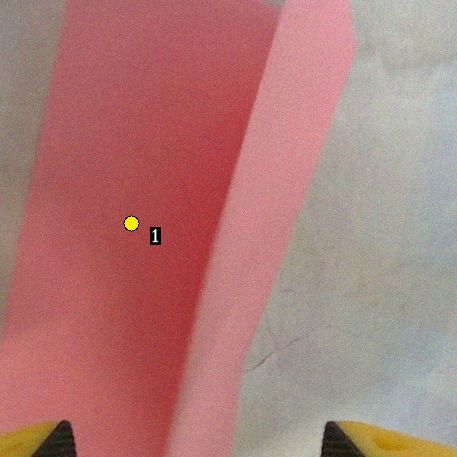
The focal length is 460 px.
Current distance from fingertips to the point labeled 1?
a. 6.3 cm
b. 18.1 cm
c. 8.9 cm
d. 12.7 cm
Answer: a
